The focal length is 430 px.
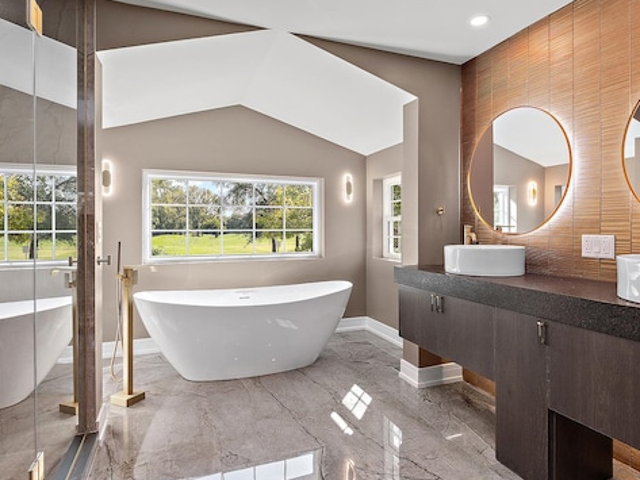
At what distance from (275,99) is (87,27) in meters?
1.90

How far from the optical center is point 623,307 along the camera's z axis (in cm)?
155

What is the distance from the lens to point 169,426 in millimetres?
2662

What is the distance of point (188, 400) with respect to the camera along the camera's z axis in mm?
3041

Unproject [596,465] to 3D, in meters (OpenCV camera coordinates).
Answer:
(1.31, 1.07, 2.04)

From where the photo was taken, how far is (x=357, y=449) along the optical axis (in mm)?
2351

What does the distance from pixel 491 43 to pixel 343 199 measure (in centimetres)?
240

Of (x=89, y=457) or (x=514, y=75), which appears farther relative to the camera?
(x=514, y=75)

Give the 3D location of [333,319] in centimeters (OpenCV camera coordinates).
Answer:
(12, 67, 371)

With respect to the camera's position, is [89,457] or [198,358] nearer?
[89,457]

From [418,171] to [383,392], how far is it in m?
1.64

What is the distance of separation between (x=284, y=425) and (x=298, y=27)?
8.22 feet

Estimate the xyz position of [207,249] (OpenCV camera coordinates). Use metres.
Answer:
(-1.18, 0.10, 4.65)

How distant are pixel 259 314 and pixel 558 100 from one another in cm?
247

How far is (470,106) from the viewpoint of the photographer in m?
3.27

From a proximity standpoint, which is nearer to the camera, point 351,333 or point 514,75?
point 514,75

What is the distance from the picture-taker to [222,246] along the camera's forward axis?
15.3ft

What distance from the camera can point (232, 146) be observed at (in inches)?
178

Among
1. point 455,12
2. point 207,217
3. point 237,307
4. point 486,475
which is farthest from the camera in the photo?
point 207,217

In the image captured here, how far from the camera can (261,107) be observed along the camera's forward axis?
4.43m

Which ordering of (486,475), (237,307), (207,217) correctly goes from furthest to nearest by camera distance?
1. (207,217)
2. (237,307)
3. (486,475)

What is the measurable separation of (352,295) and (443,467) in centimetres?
285

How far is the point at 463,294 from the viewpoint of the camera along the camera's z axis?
7.91ft
